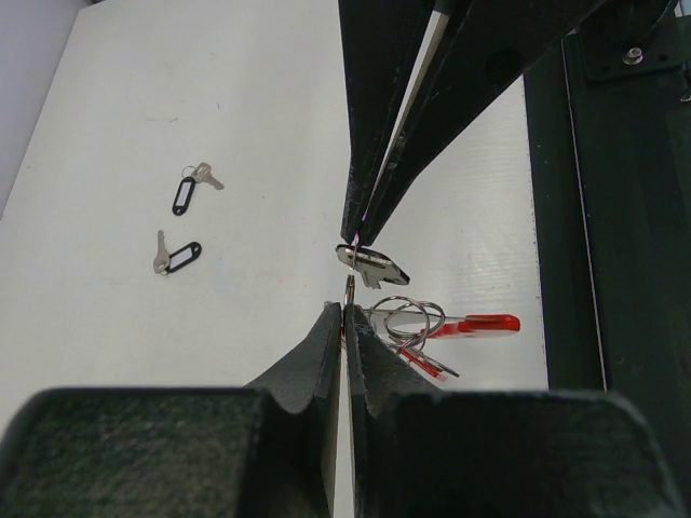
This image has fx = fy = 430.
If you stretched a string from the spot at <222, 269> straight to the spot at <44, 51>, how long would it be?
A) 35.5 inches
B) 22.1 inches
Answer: B
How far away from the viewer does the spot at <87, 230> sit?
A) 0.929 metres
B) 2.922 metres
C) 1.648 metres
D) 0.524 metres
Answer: D
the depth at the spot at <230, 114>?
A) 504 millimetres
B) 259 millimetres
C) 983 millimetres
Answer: A
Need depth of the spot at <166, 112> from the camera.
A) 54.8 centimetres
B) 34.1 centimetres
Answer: A
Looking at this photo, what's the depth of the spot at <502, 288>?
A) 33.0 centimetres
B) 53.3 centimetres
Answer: A
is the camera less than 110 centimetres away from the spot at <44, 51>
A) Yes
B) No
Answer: A
